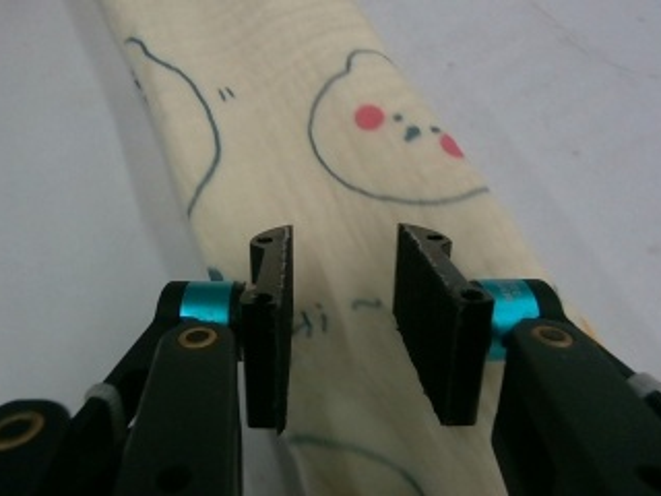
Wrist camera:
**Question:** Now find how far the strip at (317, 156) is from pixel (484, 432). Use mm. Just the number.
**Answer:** 75

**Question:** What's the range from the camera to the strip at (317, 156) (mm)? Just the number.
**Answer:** 120

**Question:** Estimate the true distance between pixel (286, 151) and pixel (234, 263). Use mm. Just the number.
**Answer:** 36

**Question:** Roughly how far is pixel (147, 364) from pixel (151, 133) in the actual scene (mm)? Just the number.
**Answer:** 104

